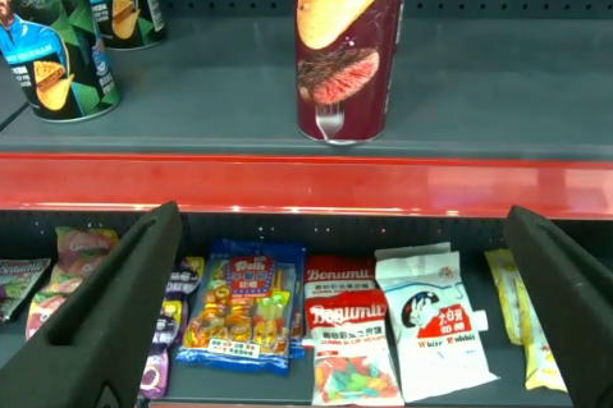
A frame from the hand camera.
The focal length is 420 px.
The yellow packet seen at column 501, row 260 and the white packet seen at column 444, row 363: which one is nearer to the camera?
The white packet.

For a two-finger grasp, how wide is the white packet seen at column 444, row 363?
Roughly 12.2 cm.

Measure longest side of the white packet seen at column 444, row 363.
Roughly 21.0 cm.

